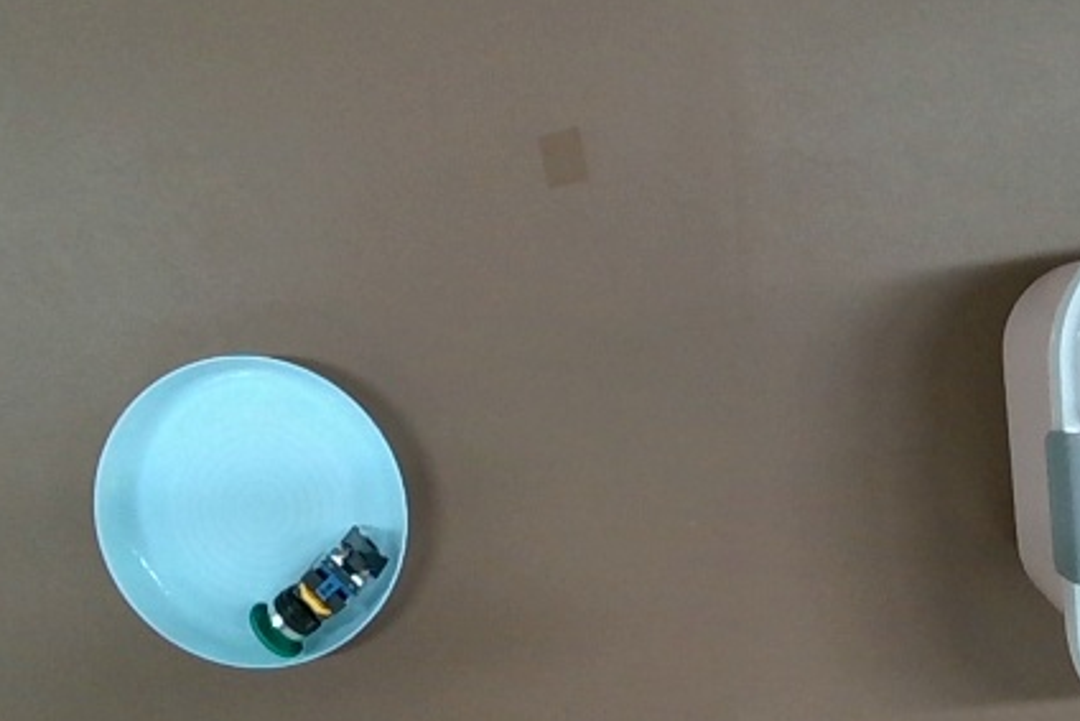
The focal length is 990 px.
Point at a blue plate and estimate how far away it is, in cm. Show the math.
Position in the image: (240, 467)
Edges: (95, 512), (406, 512)
Span in the image = 406 - 95 = 311 px
Physical span ≈ 18.5 cm
Depth = focal length * physical span / span in the image = 990 * 18.5 / 311 = 58.9 cm
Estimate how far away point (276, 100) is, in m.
0.555
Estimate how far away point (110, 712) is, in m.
0.610
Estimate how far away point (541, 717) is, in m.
0.594
